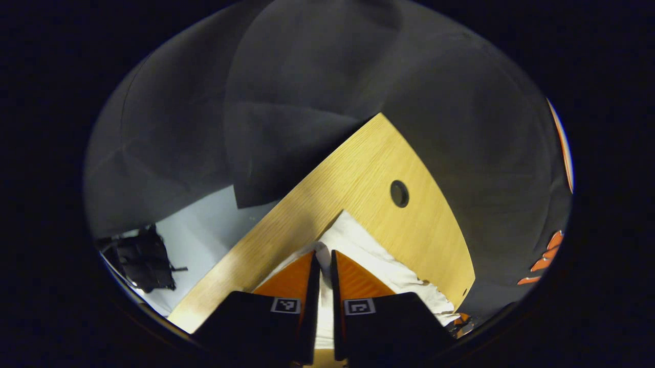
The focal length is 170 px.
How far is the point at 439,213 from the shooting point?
392 mm

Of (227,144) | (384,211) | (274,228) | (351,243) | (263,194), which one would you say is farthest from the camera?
(263,194)

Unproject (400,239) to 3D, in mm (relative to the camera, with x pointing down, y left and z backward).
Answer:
(122, -155, -299)

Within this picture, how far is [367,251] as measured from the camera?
0.815 ft

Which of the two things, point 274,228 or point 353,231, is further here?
point 353,231

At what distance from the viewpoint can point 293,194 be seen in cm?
23.0

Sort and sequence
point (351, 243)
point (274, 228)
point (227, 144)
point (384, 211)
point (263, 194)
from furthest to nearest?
point (263, 194) > point (227, 144) > point (384, 211) > point (351, 243) > point (274, 228)

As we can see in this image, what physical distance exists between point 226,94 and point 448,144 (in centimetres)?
50.5

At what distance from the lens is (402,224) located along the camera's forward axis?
0.311m

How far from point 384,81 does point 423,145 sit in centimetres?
21.5

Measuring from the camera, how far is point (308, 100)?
1.046ft

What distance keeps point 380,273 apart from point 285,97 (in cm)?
44.2

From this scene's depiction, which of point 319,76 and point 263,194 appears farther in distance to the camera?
point 263,194

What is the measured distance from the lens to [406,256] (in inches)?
11.59

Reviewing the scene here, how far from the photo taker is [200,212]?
67.1cm

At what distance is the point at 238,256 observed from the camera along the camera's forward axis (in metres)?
0.172

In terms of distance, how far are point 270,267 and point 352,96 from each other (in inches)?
16.03

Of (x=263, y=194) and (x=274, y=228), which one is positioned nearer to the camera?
(x=274, y=228)

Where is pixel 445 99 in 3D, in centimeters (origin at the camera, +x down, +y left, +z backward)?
(-20.4, -24.5, -22.0)

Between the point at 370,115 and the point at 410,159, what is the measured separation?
0.172 metres

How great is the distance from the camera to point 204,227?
66.6cm

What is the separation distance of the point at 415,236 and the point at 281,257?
294 millimetres

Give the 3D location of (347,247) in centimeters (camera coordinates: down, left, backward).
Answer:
(10.5, -3.3, -23.5)
